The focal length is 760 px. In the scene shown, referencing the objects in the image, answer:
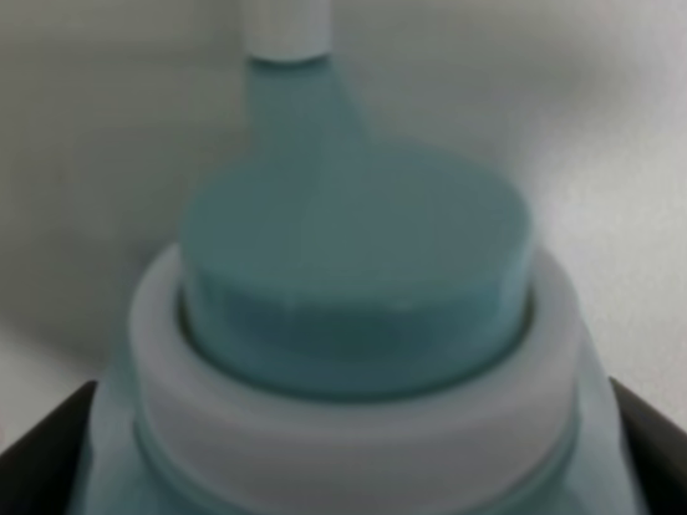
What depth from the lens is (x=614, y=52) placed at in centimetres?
10.3

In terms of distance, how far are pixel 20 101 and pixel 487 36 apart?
6.5cm

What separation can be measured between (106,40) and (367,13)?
0.035 metres

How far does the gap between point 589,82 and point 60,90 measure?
0.073 m

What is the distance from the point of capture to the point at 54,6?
0.324ft

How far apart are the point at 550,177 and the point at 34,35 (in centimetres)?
7.5

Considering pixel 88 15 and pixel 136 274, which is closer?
pixel 88 15

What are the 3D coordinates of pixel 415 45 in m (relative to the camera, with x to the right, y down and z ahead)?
(0.010, -0.029, 0.102)

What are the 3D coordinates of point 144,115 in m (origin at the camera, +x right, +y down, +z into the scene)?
(-0.028, -0.020, 0.106)

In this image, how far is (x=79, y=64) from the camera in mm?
103

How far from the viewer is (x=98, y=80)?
10.4 centimetres

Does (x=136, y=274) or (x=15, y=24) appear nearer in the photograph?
(x=15, y=24)

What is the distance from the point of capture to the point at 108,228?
0.116m

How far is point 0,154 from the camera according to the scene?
0.109m

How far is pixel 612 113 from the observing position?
0.353 ft

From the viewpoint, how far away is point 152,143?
109mm

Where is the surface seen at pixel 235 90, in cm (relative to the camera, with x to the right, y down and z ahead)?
(-1.5, -2.3, 10.5)

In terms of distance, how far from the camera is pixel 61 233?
0.381 ft

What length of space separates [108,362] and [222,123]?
0.158 feet
